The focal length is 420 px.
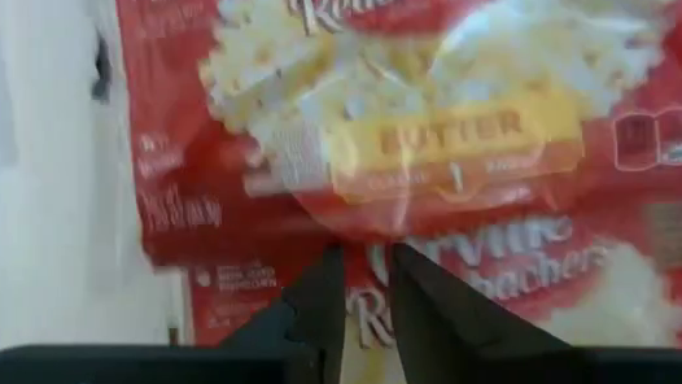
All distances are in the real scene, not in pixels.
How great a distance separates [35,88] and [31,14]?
0.03 m

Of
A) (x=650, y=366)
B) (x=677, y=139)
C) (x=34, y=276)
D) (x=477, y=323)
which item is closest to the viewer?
(x=650, y=366)

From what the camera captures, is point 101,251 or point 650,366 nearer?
point 650,366

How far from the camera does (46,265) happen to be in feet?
0.43

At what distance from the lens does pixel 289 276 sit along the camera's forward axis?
0.344 feet

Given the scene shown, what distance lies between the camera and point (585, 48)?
9.7cm

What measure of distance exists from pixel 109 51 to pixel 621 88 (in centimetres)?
14.9

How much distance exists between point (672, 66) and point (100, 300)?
16.8 cm

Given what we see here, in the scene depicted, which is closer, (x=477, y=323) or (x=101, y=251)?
(x=477, y=323)

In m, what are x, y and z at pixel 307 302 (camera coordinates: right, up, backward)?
(-0.006, -0.019, -0.072)

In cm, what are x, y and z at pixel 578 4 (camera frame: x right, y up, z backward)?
(5.5, 4.3, -9.8)

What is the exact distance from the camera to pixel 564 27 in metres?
0.10

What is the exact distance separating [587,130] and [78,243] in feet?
0.48

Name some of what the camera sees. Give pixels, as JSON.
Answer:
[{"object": "butter bag", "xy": [427, 123]}]

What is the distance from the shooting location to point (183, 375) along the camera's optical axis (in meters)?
0.03

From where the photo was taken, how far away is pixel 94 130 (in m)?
0.14

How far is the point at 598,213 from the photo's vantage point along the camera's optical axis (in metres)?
0.10

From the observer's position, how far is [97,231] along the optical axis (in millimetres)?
134
